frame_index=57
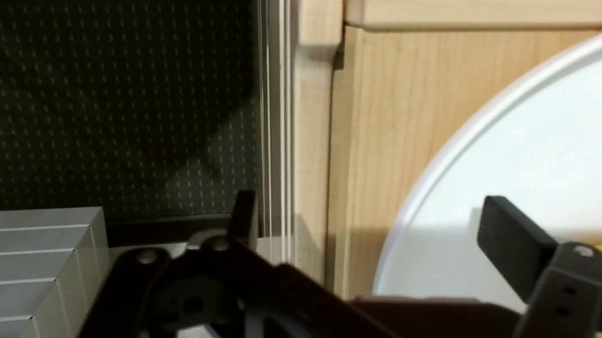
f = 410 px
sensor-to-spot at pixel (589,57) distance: 16.8 cm.
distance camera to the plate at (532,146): 18.8 cm.
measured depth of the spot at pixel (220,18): 83.1 cm.
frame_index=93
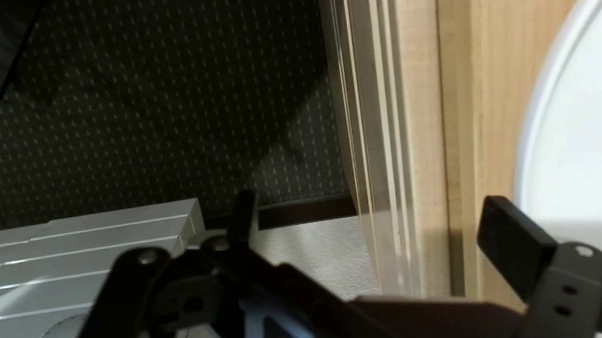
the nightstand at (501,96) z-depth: 16.8 cm.
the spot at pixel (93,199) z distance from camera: 100.0 cm.
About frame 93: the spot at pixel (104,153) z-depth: 95.6 cm.
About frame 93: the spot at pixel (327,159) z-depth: 97.6 cm.
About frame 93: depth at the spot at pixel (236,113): 92.7 cm.
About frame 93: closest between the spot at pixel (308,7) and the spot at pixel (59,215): The spot at pixel (308,7).
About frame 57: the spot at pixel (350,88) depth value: 17.2 cm.
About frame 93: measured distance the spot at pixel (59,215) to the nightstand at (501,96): 109.4 cm.
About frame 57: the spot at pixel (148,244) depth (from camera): 91.7 cm.
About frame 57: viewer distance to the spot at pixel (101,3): 79.2 cm.
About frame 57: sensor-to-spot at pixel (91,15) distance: 79.9 cm.
